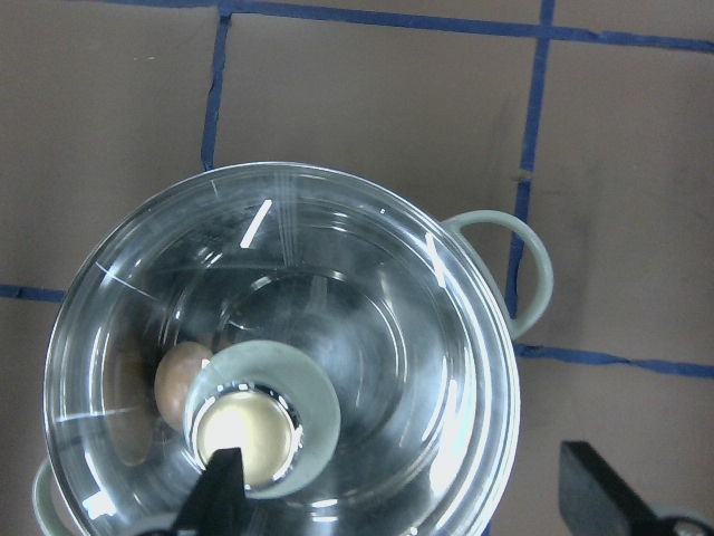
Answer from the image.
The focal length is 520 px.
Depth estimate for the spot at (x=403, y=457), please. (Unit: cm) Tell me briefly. Looking through the camera, the spot at (x=403, y=457) is about 33.6 centimetres away.
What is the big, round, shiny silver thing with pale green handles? A metal pot
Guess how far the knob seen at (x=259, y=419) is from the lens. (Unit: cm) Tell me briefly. The depth of the knob seen at (x=259, y=419) is 19.8 centimetres.
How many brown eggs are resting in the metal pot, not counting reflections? There is one brown egg.
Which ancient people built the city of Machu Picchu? The Inca
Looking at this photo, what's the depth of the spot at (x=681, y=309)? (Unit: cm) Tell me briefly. The estimated depth of the spot at (x=681, y=309) from the camera is 37.6 centimetres.
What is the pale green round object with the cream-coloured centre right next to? It is right next to a brown, egg-shaped object.
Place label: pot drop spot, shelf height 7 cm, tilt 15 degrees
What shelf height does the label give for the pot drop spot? 7 cm
